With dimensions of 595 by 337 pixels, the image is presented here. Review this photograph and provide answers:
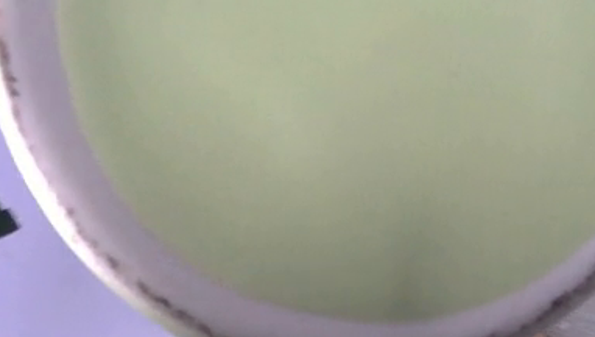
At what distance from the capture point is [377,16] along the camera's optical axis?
73 mm

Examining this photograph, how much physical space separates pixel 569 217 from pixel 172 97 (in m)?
0.044

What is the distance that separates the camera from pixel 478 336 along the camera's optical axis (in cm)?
7.1

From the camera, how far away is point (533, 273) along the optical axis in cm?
7.1

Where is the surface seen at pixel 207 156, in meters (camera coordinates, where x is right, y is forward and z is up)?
(-0.009, 0.072, 0.001)

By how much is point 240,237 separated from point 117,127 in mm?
17

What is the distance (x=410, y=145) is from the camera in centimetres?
7.2

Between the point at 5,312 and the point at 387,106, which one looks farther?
the point at 5,312

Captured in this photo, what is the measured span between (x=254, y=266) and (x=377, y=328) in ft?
0.048

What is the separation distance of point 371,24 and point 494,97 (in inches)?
0.60

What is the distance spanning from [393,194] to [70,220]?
33 mm

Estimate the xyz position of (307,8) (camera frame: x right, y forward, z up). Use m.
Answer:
(0.001, 0.073, 0.016)

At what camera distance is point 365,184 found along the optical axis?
2.81 inches

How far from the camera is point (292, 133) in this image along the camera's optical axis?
0.236ft

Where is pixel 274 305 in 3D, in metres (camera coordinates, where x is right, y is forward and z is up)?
(-0.002, 0.070, -0.014)

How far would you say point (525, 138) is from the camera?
7.2 centimetres

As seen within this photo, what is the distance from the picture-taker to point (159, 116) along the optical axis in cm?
7.2

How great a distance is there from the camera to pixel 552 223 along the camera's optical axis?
0.233 ft

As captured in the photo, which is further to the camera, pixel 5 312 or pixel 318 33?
pixel 5 312

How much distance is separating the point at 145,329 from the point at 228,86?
2.713 feet
